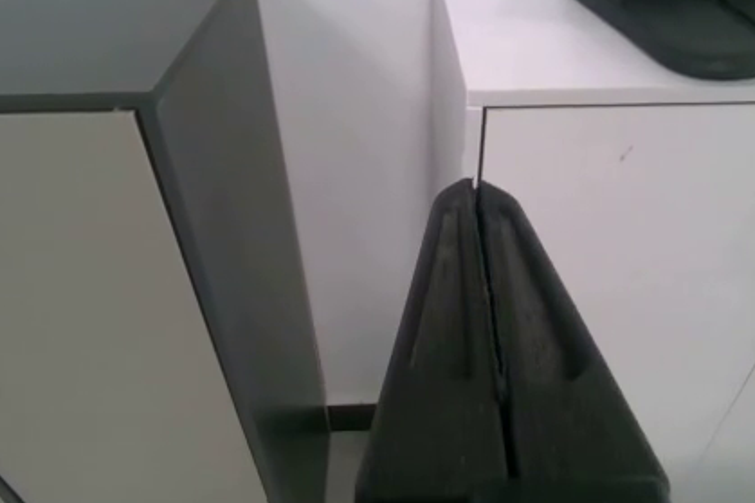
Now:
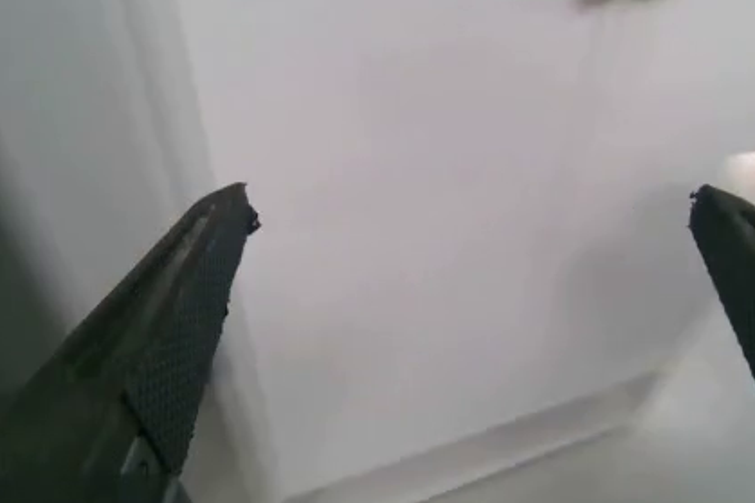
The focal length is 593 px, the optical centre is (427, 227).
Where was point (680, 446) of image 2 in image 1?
out of view
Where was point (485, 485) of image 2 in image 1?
out of view
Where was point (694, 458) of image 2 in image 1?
out of view
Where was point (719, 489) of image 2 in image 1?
out of view
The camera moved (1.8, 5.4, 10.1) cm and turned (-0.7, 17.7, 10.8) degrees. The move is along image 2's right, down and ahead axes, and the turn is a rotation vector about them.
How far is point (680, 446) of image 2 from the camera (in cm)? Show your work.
Match in image 1: out of view, so can't triangulate
Estimated depth: about 80.9 cm
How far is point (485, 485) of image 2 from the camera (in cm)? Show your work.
Match in image 1: out of view, so can't triangulate
Estimated depth: about 75.3 cm
